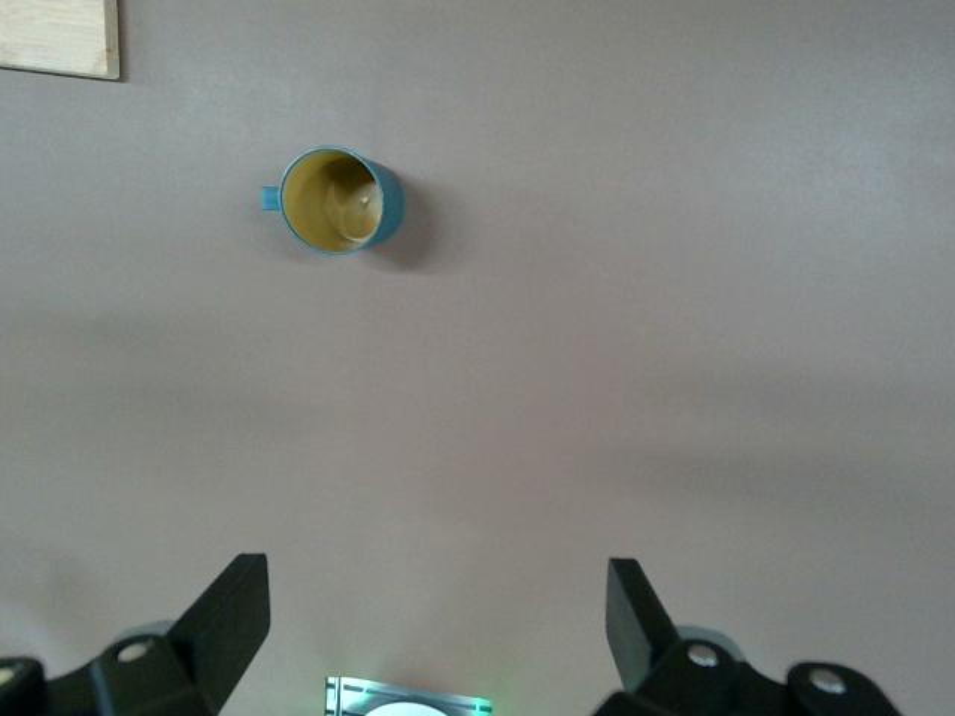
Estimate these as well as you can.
Up or down, and how much, to bring the fingers in line with the cup in the wrist camera picture? up: 16.4cm
how much to nudge the hand left or right for the cup left: 11.7cm
how much further forward from fingertips to the cup roughly 39.4cm
